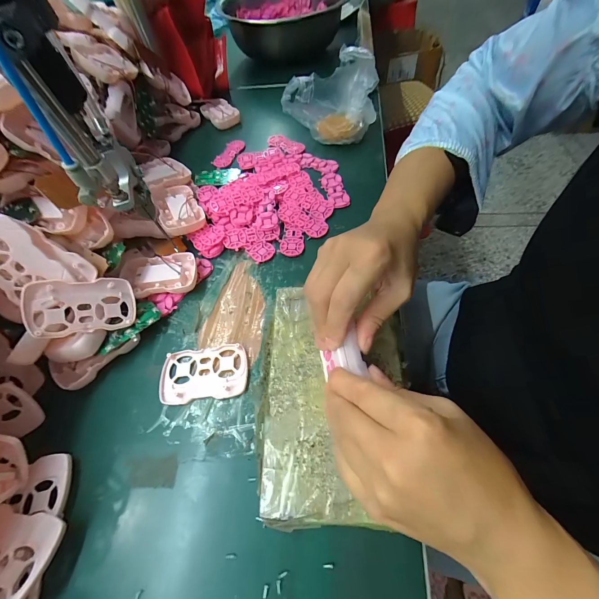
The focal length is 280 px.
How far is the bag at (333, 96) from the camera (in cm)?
45.9
